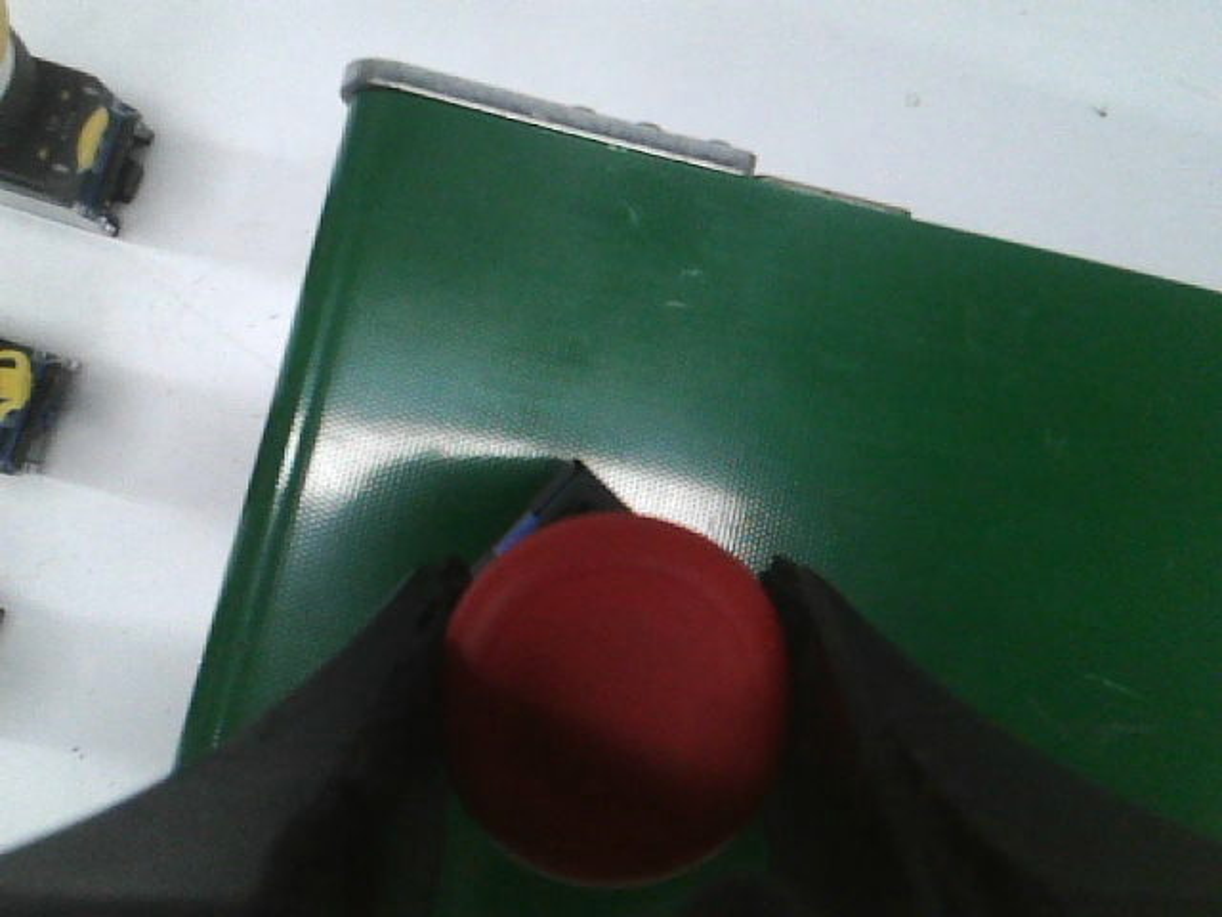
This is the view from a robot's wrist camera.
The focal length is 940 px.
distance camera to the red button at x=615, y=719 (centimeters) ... 9.7
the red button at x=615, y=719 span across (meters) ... 0.038
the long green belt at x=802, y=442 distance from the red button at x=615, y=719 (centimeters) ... 9.5
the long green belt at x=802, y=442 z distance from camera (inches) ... 7.1
